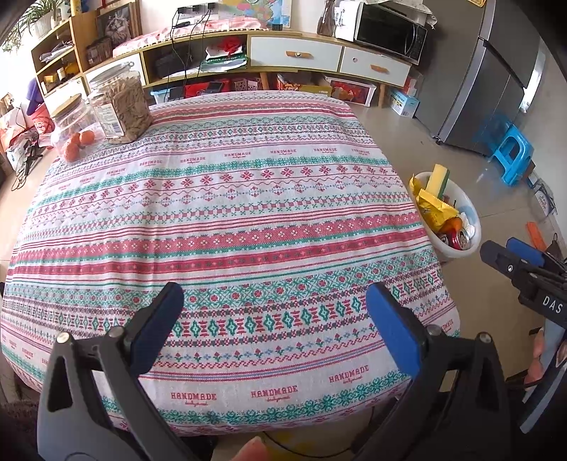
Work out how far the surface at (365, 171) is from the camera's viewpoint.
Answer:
I'd say 31.2 centimeters.
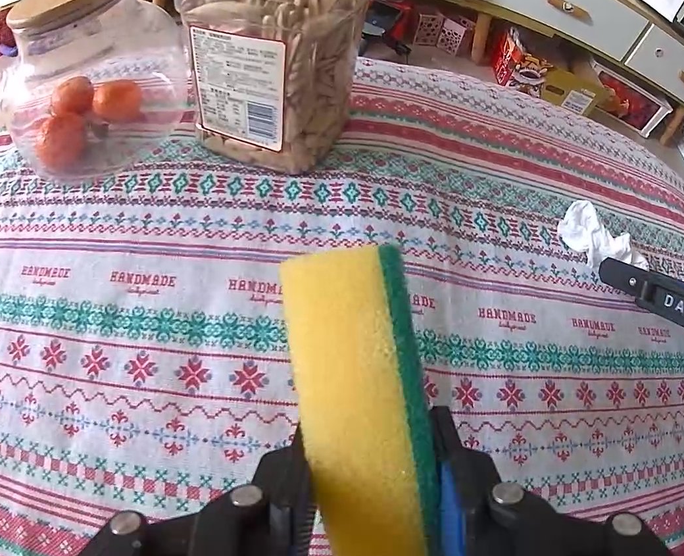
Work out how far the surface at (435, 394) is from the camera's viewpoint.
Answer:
I'd say 18.9 centimeters.
